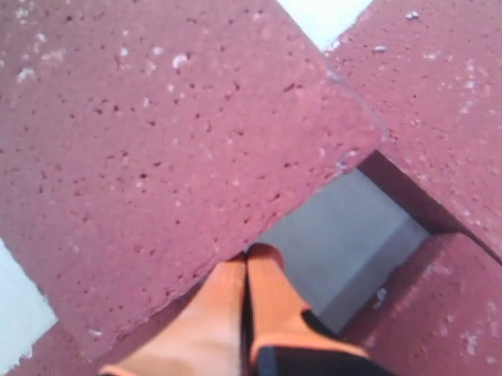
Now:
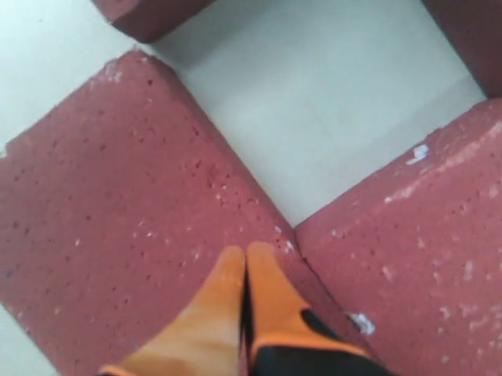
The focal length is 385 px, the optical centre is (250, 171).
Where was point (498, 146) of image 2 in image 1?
[435, 287]
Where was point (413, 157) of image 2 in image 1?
[377, 300]
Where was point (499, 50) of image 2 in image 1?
[418, 202]
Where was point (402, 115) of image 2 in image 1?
[362, 260]
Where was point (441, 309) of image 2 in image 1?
out of view
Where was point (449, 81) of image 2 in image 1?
[394, 225]
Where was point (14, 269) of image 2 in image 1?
out of view
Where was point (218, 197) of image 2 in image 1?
hidden
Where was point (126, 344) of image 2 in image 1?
out of view
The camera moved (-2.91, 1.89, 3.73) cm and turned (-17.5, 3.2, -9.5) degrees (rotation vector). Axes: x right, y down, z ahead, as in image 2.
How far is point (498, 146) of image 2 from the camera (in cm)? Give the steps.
Same point in image 1: (435, 287)
Lens distortion: small
Corrected for the turn = (435, 287) rotated by (17.5, -3.2, 9.5) degrees = (390, 190)
Shift in x = 390 - 498 = -108 px
Pixels from centre = 390 - 250 = 140 px
Depth = (focal length × move right - pixels from centre × move ahead) / shift = (385 × (-2.91) - 140 × 3.73) / (-108) = (-1120.35 - 522.2) / (-108) = -1642.55 / (-108) = 15.2 cm
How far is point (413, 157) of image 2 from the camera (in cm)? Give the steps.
Same point in image 1: (377, 300)
Lens distortion: small
Corrected for the turn = (377, 300) rotated by (17.5, -3.2, 9.5) degrees = (335, 193)
Shift in x = 335 - 413 = -78 px
Pixels from centre = 335 - 250 = 85 px
Depth = (focal length × move right - pixels from centre × move ahead) / shift = (385 × (-2.91) - 85 × 3.73) / (-78) = (-1120.35 - 317.05) / (-78) = -1437.4 / (-78) = 18.4 cm
